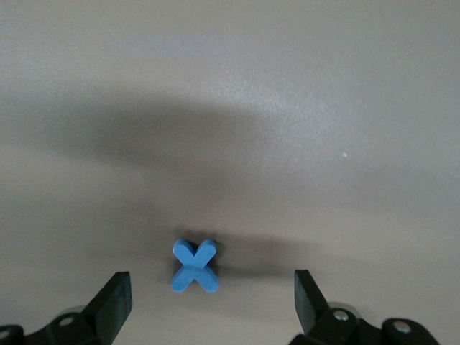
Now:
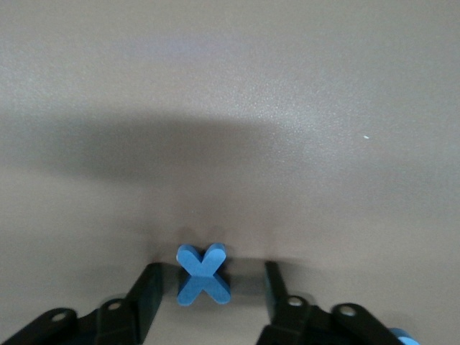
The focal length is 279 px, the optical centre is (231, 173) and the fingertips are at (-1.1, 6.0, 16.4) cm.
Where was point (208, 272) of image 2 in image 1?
[199, 264]
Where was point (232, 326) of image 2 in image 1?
[220, 308]
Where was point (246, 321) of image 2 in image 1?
[233, 302]
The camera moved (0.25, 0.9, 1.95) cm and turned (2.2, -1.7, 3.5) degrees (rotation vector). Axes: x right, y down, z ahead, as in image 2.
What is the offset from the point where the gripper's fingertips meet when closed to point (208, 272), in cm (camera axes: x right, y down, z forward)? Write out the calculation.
Same point in image 1: (199, 264)
Lens distortion: small
Corrected for the turn = (199, 264) rotated by (-2.2, 1.7, -3.5) degrees = (213, 277)
Disparity in x = 213 - 208 = 5 px, too small to triangulate
Depth ≈ 14.2 cm
Right of the camera = (x - centre x) * depth / focal length = (208 - 231) * 14.2 / 279 = -1.2 cm
Down from the camera = (y - centre y) * depth / focal length = (272 - 173) * 14.2 / 279 = 5.0 cm
From the fingertips = (right, down, depth) - fingertips = (-1.2, 5.0, 14.2) - (-1.1, 6.0, 16.4) = (-0.1, -1.0, -2.2) cm
Between the fingers? maybe
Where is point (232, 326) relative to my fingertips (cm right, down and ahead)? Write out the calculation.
Same point in image 1: (220, 308)
Lens distortion: small
Corrected for the turn = (220, 308) rotated by (-2.2, 1.7, -3.5) degrees = (237, 322)
Disparity in x = 237 - 232 = 5 px, too small to triangulate
Depth ≈ 15.2 cm
Right of the camera = (x - centre x) * depth / focal length = (232 - 231) * 15.2 / 279 = 0.1 cm
Down from the camera = (y - centre y) * depth / focal length = (326 - 173) * 15.2 / 279 = 8.3 cm
From the fingertips = (right, down, depth) - fingertips = (0.1, 8.3, 15.2) - (-1.1, 6.0, 16.4) = (1.2, 2.3, -1.2) cm
Between the fingers? no
